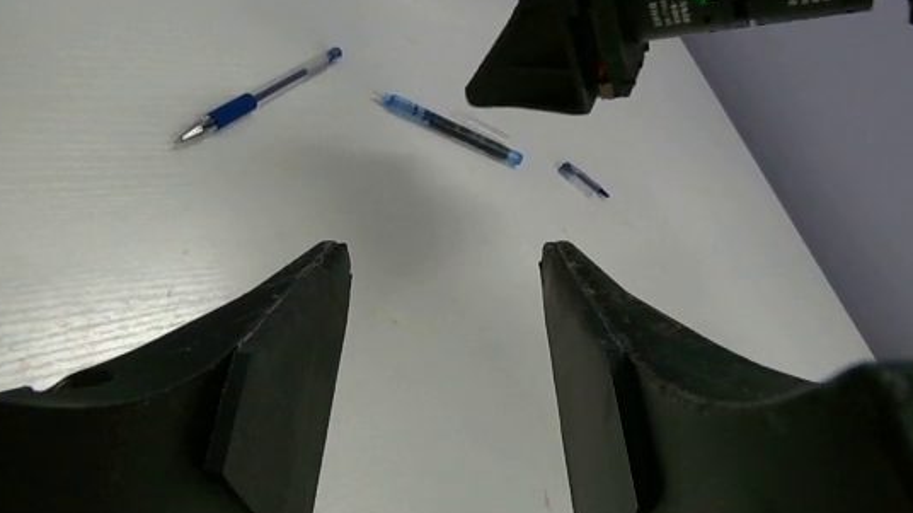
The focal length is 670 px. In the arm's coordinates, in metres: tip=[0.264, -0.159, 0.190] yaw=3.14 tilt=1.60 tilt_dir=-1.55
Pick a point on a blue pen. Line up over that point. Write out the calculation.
Blue pen: pixel (247, 103)
Where the gripper would land: (195, 472)
Offset right in the picture ≈ -0.025 m, ignoring height (the point only appears right of the landing spot because of the viewpoint)
Offset up in the picture ≈ 0.185 m
Picture right, in the arm's axes = (cos(yaw), sin(yaw)) = (cos(3.14), sin(3.14)) = (-1.000, 0.002)
Picture up, in the arm's axes = (-sin(yaw), cos(yaw)) = (-0.002, -1.000)
Move = offset right · picture right + offset up · picture up = -0.025 · (-1.000, 0.002) + 0.185 · (-0.002, -1.000) = (0.025, -0.185) m
New position = tip + move = (0.264, -0.159) + (0.025, -0.185) = (0.289, -0.344) m
Distance to move = √(0.025² + (-0.185)²) = 0.187 m
Lined up before the move (within 0.02 m)? 0.187 ≥ 0.02, so no
